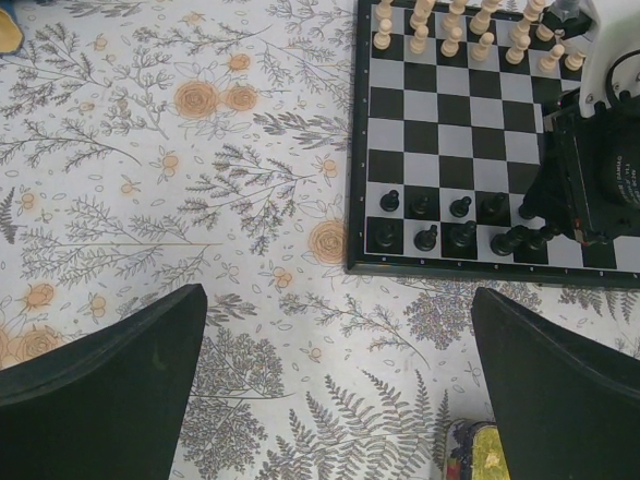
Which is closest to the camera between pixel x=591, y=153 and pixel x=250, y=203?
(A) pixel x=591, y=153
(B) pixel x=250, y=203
(A)
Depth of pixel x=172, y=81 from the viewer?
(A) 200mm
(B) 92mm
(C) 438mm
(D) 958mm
(C)
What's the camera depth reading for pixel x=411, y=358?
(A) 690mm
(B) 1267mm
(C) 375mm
(C)
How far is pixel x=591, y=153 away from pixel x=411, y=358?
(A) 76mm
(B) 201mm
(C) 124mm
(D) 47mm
(B)
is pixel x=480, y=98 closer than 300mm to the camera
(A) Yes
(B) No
(B)
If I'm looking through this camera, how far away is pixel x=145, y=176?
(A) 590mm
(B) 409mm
(B)
